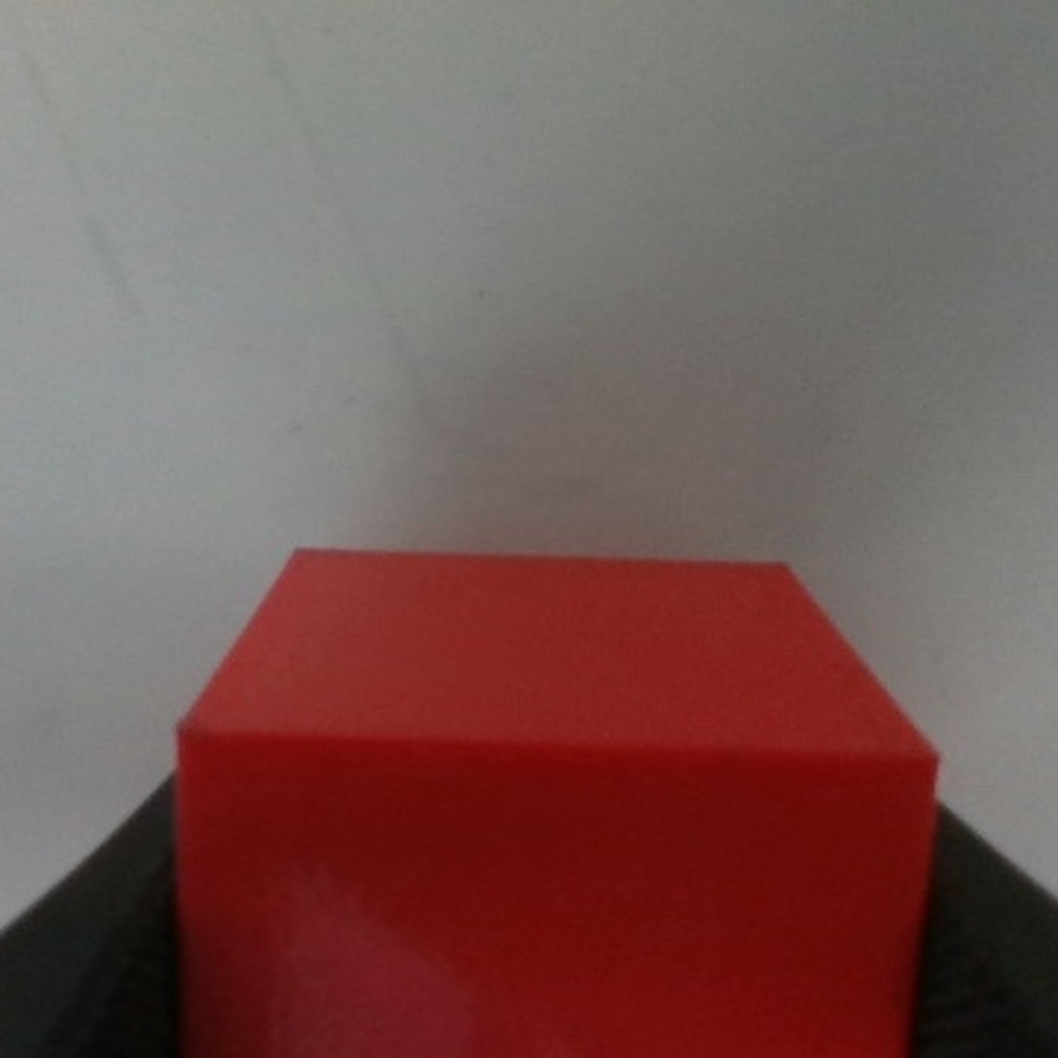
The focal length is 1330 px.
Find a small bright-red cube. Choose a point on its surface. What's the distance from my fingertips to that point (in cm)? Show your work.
Where the fingertips would meet: at (527, 880), depth ≈ 11.9 cm
Small bright-red cube: at (559, 768), depth ≈ 8.8 cm
Forward = object depth − fingertip depth = 8.8 − 11.9 = -3.1 cm
Right of the fingertips ≈ 0.0 cm
Down from the fingertips ≈ -1.6 cm
Distance = √(forward² + right² + down²) = √((-3.1)² + 0.0² + (-1.6)²) = 3.5 cm
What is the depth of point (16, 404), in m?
0.15
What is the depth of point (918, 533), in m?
0.15
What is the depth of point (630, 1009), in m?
0.09
